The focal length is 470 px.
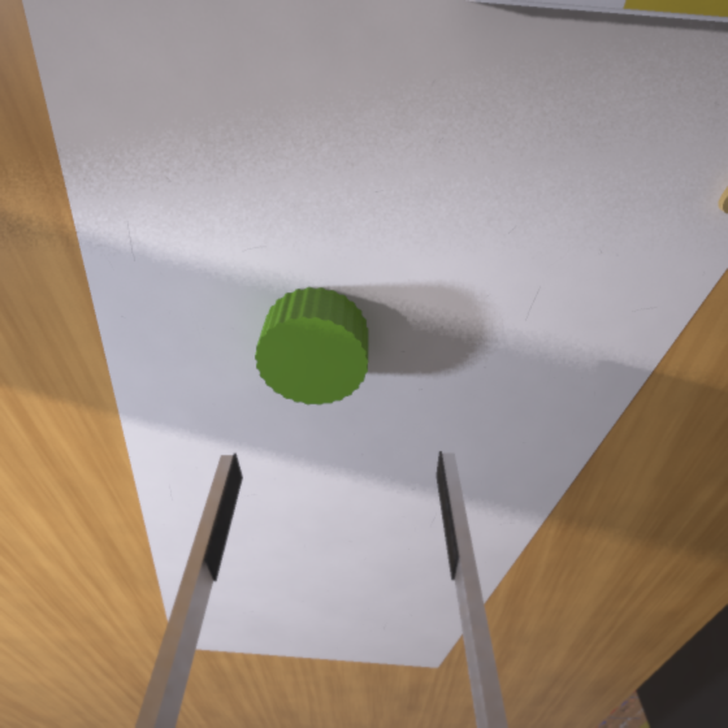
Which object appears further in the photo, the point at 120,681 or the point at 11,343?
the point at 120,681

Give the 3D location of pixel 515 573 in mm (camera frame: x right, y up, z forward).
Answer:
(112, -156, 347)

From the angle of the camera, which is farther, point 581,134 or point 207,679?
point 207,679

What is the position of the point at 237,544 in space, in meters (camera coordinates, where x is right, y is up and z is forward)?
(-0.088, -0.125, 0.325)

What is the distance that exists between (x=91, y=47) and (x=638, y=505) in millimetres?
347

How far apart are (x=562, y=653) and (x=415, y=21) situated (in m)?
0.510

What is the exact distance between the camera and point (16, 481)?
0.284 m

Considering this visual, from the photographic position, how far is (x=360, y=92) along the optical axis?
0.495ft

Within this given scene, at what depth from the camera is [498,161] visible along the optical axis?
0.164 m

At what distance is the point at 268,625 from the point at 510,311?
35.8 cm

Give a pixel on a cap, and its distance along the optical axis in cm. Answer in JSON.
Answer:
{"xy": [313, 346], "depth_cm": 18.7}

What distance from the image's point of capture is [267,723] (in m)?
0.596

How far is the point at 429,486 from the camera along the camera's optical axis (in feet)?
0.921

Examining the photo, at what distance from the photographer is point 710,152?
0.527ft

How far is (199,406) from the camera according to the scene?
0.790 ft

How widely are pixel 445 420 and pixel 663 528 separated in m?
0.183

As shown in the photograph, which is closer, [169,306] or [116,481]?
[169,306]

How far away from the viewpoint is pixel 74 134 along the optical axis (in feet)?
0.524
